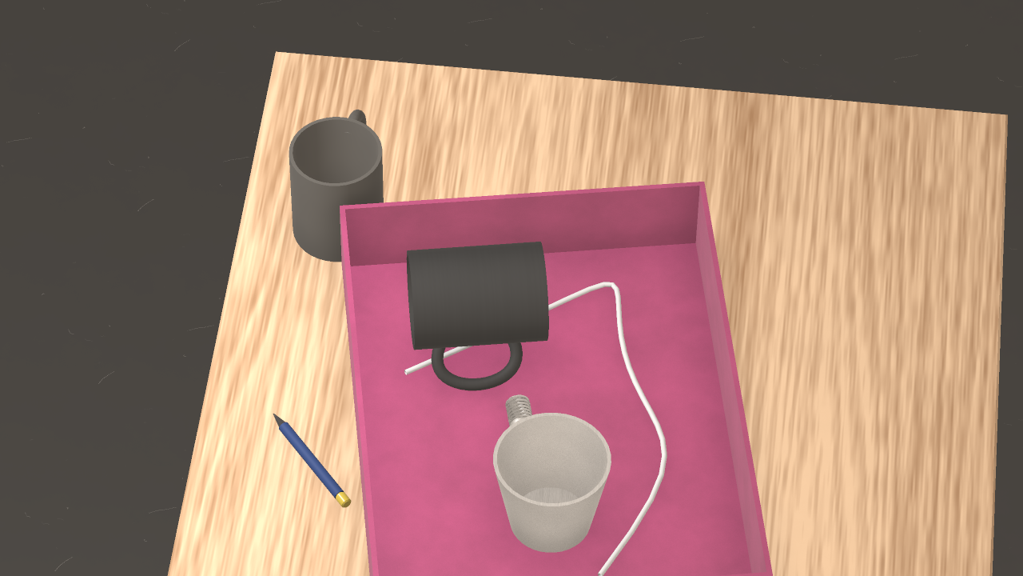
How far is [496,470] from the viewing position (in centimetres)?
291.8

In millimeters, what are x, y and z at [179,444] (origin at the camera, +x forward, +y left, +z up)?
(3793, 331, -156)

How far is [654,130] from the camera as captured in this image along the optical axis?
3258mm

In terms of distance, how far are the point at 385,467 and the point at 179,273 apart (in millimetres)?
965

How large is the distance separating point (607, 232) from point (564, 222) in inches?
1.53

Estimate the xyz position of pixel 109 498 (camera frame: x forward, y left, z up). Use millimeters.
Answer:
(3749, 396, -207)

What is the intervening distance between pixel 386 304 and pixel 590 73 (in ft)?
3.439

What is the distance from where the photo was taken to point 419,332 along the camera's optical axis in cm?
302.4

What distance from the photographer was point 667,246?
3.169 meters

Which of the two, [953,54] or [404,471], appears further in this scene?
[953,54]

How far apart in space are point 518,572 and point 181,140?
1.222 metres

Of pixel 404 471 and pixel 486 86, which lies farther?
pixel 486 86

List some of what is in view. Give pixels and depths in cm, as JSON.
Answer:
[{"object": "pen", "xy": [312, 462], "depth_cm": 301.2}, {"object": "cup", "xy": [551, 478], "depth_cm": 299.5}]

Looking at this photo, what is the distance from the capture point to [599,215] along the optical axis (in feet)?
10.279

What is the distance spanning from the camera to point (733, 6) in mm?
4194

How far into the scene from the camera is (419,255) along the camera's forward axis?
3036 millimetres

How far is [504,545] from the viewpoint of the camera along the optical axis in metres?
2.968

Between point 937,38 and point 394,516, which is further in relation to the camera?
point 937,38
